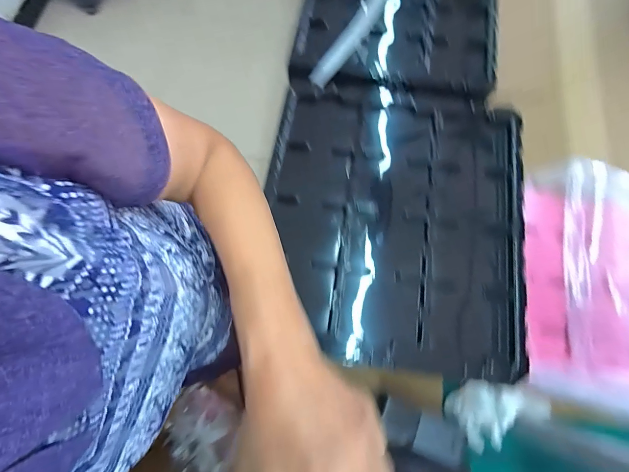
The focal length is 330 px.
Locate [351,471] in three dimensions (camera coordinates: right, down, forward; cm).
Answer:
(2.3, 14.2, 19.9)

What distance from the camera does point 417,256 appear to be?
16.38 inches

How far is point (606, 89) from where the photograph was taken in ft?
2.552

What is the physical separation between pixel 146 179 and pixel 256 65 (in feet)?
6.592

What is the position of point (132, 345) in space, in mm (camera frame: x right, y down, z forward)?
(-126, 75, 227)

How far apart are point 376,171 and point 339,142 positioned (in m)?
0.066

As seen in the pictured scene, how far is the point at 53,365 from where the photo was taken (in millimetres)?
178

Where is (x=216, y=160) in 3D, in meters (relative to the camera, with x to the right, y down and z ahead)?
(-0.090, -0.069, 0.303)

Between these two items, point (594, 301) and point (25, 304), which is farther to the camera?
point (594, 301)

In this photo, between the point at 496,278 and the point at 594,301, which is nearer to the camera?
the point at 496,278

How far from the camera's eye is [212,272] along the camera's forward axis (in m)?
0.433

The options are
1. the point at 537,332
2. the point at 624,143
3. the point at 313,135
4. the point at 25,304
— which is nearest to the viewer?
the point at 25,304

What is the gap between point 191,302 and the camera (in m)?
0.273

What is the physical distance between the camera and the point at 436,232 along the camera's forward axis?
42.3cm

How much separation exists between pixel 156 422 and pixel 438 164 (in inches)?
17.02

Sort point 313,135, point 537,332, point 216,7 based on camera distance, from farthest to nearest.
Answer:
point 216,7 → point 537,332 → point 313,135

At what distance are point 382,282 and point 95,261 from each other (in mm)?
315

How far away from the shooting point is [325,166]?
45.1cm

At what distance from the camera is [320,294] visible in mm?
405

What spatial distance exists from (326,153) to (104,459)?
390mm

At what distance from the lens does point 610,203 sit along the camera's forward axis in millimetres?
563

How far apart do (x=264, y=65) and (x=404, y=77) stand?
1.712 metres

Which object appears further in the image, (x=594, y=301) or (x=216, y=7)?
(x=216, y=7)
